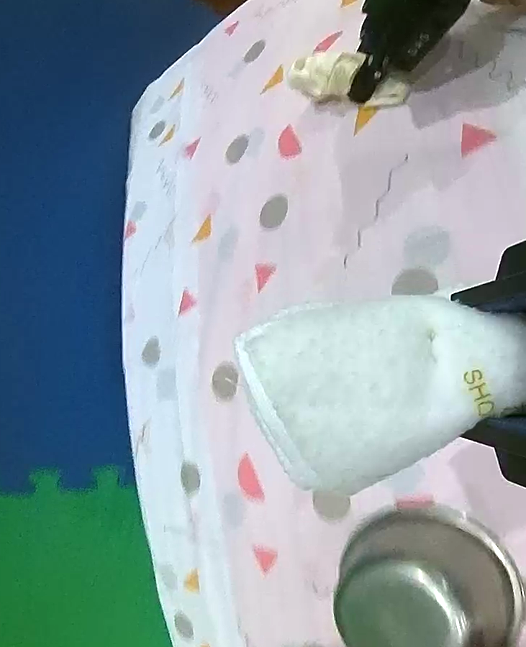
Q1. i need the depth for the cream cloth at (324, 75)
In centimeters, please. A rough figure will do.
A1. 31 centimetres

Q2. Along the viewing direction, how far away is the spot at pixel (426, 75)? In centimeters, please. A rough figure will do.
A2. 28 centimetres

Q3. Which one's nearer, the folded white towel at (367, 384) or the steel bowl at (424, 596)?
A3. the folded white towel

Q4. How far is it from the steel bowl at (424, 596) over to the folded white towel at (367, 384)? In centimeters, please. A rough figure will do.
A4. 17 centimetres

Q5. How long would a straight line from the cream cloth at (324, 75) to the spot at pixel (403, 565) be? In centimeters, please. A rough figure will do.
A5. 34 centimetres

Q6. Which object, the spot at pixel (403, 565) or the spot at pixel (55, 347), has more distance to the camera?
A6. the spot at pixel (55, 347)

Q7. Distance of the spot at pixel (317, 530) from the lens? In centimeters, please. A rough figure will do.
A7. 29 centimetres

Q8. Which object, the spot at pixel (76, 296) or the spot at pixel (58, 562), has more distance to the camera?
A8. the spot at pixel (76, 296)

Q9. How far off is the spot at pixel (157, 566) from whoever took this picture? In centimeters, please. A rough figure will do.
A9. 42 centimetres

